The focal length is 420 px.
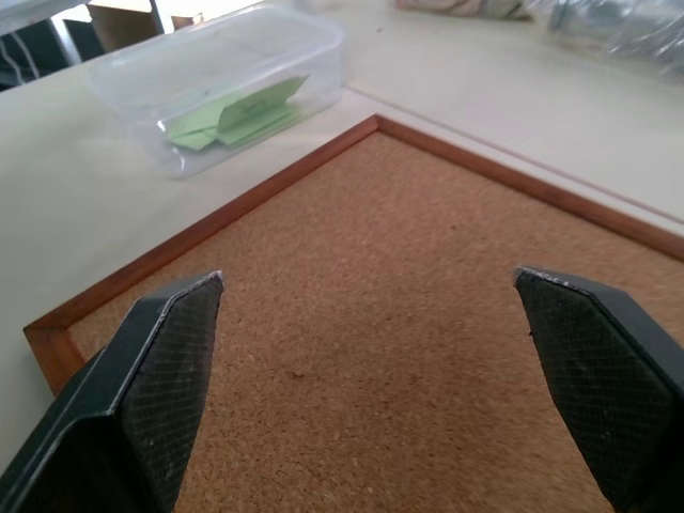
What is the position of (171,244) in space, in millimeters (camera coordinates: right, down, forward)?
(-100, -7, 254)

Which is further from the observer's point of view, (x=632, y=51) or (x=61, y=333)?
(x=632, y=51)

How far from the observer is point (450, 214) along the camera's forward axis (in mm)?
263

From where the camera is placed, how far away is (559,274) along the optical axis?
89 millimetres

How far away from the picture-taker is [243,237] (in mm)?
269

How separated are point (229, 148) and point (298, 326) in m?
0.19

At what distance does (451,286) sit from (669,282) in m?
0.11

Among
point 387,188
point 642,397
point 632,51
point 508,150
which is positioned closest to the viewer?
point 642,397

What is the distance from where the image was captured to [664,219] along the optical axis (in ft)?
0.83

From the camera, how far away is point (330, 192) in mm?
292

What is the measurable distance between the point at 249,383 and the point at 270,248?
90mm

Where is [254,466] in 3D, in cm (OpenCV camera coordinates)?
(-3.3, 8.5, 17.0)

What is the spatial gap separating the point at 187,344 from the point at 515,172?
0.855ft

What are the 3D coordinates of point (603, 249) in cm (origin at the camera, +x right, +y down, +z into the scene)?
(14.7, -0.4, 23.1)

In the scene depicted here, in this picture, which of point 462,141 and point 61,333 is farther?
point 462,141

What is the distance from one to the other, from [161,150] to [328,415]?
24.7cm

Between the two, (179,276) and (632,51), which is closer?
(179,276)

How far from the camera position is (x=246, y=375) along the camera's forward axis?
20.1 cm

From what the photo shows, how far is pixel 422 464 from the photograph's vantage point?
162mm

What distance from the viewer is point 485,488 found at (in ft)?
0.50

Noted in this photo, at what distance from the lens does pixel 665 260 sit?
0.723 ft

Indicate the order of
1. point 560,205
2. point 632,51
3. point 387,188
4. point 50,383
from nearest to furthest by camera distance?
1. point 50,383
2. point 560,205
3. point 387,188
4. point 632,51

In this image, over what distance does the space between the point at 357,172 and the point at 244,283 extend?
0.396 feet
